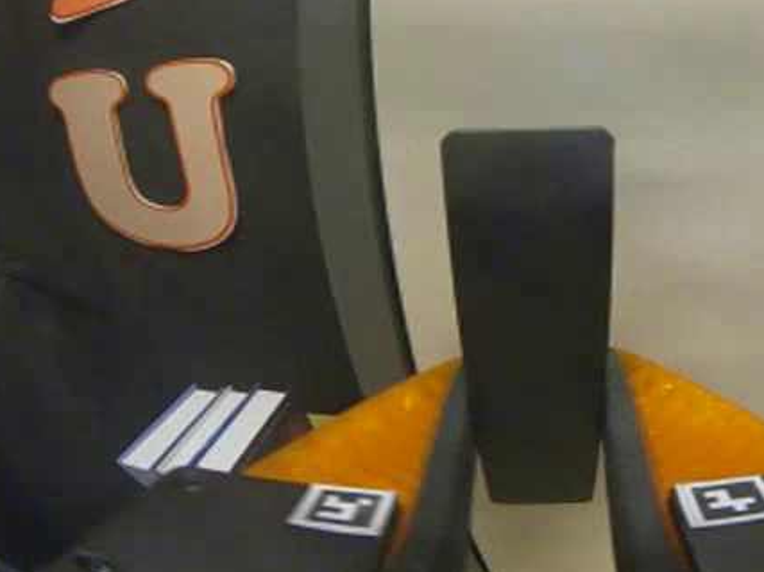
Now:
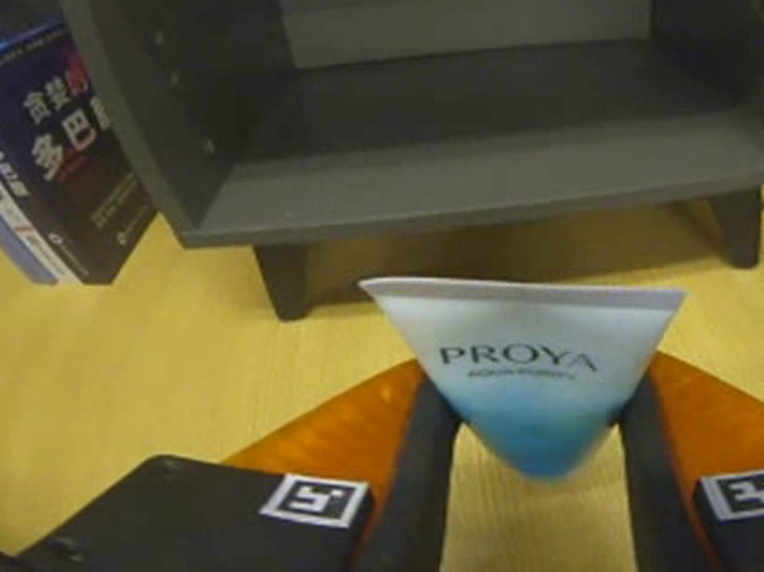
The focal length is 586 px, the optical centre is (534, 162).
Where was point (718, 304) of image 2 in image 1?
hidden
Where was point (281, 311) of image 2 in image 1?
hidden
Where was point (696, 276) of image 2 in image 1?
hidden
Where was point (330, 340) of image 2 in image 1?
hidden
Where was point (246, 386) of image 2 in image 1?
out of view
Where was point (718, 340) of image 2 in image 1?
hidden
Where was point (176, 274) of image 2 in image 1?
hidden
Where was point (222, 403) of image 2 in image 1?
out of view
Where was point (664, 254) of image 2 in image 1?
hidden
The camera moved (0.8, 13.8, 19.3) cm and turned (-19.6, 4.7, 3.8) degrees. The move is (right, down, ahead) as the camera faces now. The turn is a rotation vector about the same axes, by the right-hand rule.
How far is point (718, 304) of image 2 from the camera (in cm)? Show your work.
Same point in image 1: hidden, so can't triangulate
Depth by eye ≈ 37.7 cm
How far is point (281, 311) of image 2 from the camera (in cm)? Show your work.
Same point in image 1: hidden, so can't triangulate
Depth by eye ≈ 39.4 cm
